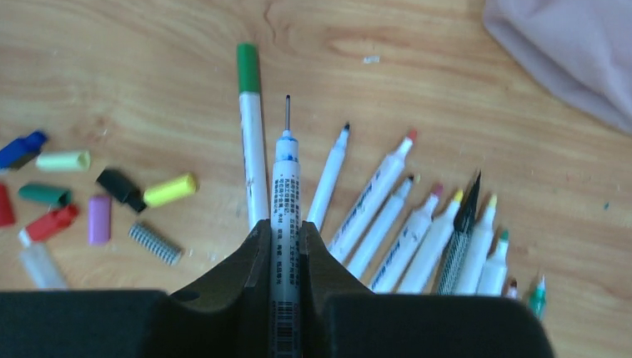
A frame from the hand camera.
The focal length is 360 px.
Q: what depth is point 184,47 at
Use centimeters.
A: 22.6 cm
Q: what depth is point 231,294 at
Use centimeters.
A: 7.5 cm
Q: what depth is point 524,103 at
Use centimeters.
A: 21.2 cm
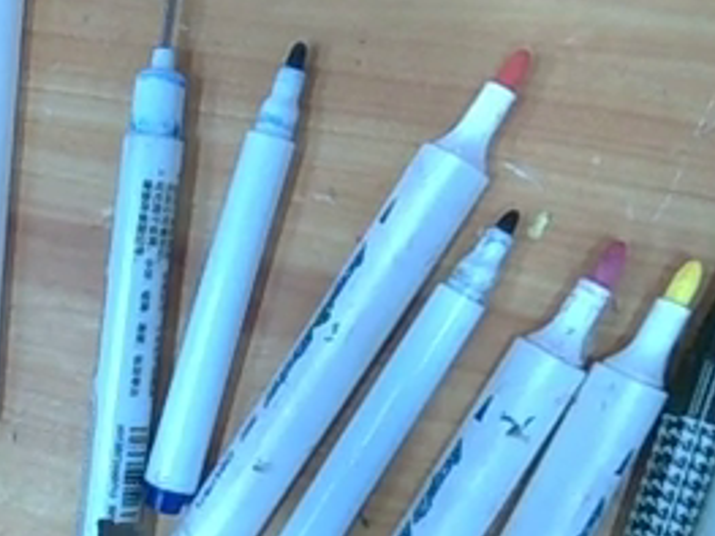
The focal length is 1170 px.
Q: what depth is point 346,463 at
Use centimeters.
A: 21.0 cm
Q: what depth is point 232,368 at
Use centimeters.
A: 21.7 cm
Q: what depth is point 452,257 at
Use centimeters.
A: 21.5 cm
